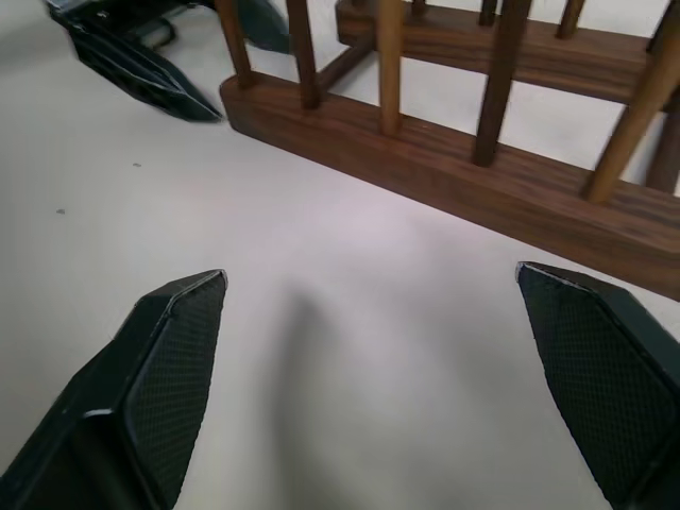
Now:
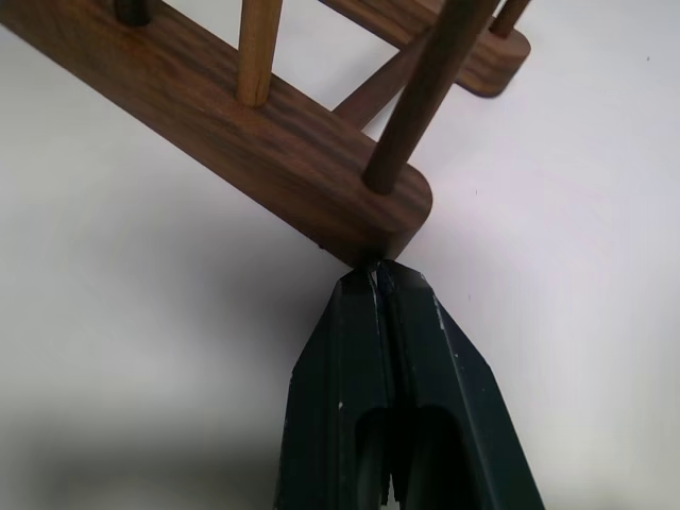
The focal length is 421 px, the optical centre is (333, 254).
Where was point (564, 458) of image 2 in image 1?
out of view
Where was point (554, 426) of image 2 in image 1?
out of view
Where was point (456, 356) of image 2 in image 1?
on the gripper
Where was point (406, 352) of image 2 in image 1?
on the gripper
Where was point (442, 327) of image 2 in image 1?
on the gripper
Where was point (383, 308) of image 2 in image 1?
on the gripper
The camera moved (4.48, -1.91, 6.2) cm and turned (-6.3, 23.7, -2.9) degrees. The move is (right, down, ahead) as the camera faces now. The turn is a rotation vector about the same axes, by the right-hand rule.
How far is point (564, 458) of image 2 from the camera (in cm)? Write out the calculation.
Match in image 1: out of view, so can't triangulate
Estimated depth ≈ 9.6 cm
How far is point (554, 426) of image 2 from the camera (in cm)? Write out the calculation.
Match in image 1: out of view, so can't triangulate
Estimated depth ≈ 9.9 cm
